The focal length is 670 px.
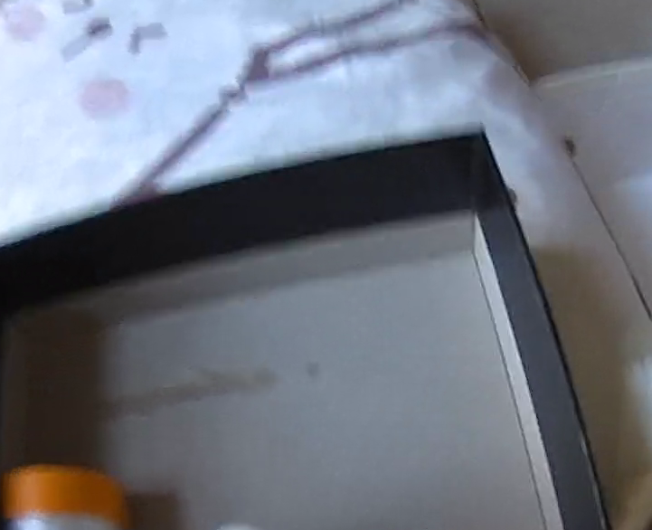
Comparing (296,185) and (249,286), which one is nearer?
(296,185)

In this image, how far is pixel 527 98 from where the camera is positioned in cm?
34.1

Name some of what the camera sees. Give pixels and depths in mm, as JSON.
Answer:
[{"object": "orange cap", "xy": [65, 494], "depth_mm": 207}, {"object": "black box", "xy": [212, 188], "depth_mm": 227}]

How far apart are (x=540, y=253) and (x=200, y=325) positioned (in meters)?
0.14

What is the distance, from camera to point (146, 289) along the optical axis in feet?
0.86

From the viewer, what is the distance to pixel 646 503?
0.20m

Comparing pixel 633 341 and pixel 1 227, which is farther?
pixel 1 227

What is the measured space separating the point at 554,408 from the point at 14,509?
0.574ft

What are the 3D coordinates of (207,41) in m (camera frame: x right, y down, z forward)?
(-0.071, -0.135, 0.385)

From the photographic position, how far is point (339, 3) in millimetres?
386

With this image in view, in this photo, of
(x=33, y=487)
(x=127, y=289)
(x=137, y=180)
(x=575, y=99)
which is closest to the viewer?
(x=33, y=487)

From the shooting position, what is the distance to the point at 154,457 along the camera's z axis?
0.24 m

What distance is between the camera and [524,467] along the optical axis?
218 millimetres

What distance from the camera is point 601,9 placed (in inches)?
24.66

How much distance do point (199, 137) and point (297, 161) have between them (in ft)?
0.43

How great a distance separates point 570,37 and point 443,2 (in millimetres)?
285

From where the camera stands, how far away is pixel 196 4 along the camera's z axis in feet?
1.35

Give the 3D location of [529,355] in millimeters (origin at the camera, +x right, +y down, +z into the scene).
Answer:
(62, 27, 199)
